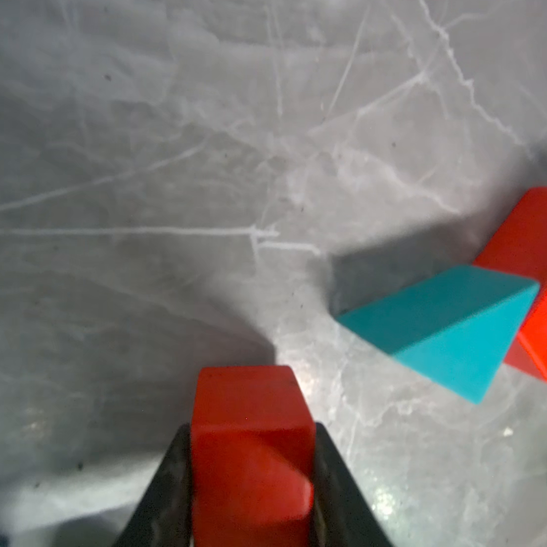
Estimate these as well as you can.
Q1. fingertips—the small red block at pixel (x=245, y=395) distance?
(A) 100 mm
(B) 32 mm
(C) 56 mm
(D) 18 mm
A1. (D)

